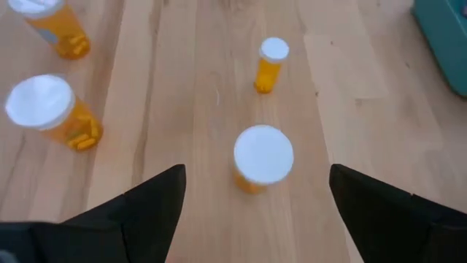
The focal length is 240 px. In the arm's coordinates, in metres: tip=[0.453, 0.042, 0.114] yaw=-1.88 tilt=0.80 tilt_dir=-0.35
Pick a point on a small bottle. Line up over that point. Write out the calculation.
Small bottle: pixel (44, 108)
Where the gripper would land: (240, 207)
Offset right in the image ≈ -0.151 m
Offset up in the image ≈ 0.060 m
Image right, in the arm's axes = (cos(yaw), sin(yaw)) = (cos(-1.88), sin(-1.88)) = (-0.304, -0.953)
Image up, in the arm's axes = (-sin(yaw), cos(yaw)) = (0.953, -0.304)
Move = offset right · image right + offset up · image up = -0.151 · (-0.304, -0.953) + 0.060 · (0.953, -0.304) = (0.103, 0.126) m
New position = tip + move = (0.453, 0.042) + (0.103, 0.126) = (0.556, 0.168) m
Distance to move = √(0.103² + 0.126²) = 0.163 m
Lined up already (within 0.02 m)? 0.163 ≥ 0.02, so no
